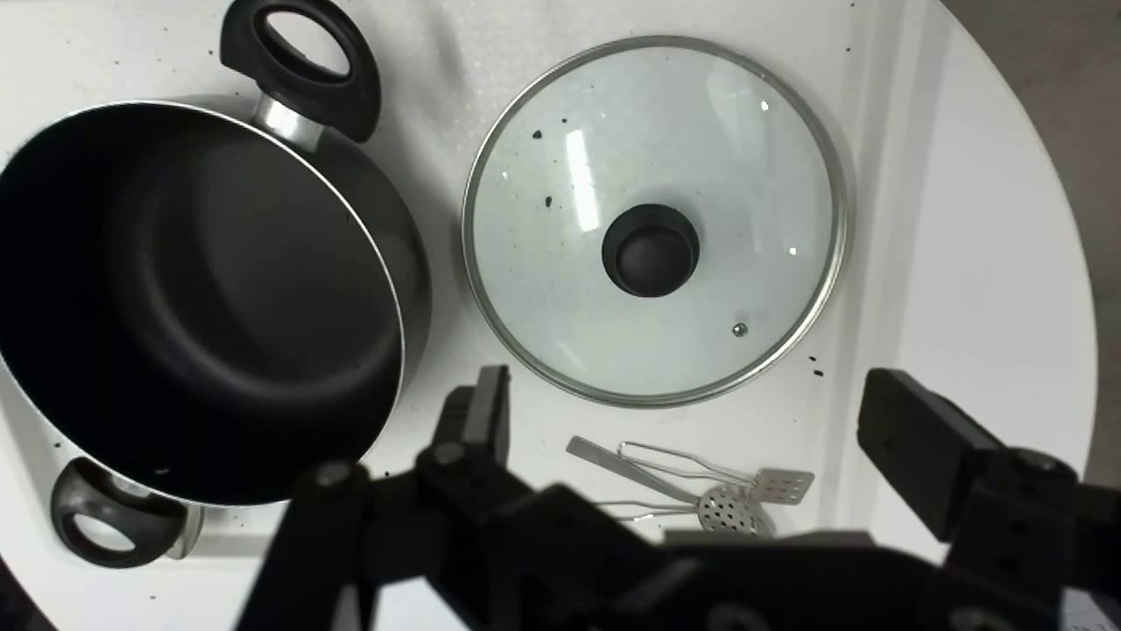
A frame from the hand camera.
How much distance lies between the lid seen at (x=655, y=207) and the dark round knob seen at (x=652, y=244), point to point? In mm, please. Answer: About 35 millimetres, straight-line.
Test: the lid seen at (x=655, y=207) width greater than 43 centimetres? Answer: No.
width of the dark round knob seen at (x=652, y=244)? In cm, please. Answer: 6.0 centimetres
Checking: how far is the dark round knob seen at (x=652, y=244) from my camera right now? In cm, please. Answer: The depth is 38.0 centimetres.
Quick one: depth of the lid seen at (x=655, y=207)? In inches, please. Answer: 15.8 inches.
